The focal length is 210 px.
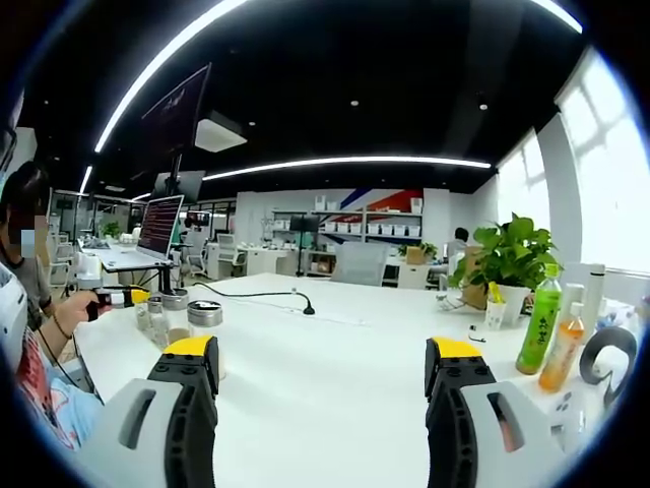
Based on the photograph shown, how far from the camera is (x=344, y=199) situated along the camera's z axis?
17.316ft

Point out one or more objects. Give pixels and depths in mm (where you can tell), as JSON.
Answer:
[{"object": "worktop", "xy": [335, 366], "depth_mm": 344}, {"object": "orange bottle", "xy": [564, 353]}, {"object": "green bottle", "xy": [539, 323]}, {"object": "potted plant", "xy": [511, 266]}]

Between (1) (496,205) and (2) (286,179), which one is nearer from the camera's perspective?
(1) (496,205)

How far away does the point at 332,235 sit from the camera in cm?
539.3

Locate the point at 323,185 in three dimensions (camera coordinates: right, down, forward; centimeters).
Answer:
(0.9, -151.0, 546.0)

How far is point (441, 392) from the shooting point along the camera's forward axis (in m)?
0.061

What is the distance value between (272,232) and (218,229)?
1550 mm

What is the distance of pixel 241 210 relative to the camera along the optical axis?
5518 millimetres

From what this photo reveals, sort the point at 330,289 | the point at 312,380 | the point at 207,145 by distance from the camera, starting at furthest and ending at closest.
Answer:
the point at 207,145 → the point at 330,289 → the point at 312,380

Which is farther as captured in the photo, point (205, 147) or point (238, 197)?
point (238, 197)

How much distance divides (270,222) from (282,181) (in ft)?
3.586

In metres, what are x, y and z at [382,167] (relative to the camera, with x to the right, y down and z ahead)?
(1.306, -1.677, 4.389)

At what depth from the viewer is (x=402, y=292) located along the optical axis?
1009mm

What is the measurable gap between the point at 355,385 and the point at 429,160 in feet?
12.206

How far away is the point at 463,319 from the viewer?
22.12 inches

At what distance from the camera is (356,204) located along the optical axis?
5200mm

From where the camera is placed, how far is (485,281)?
21.59 inches

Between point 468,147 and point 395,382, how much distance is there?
3798 millimetres
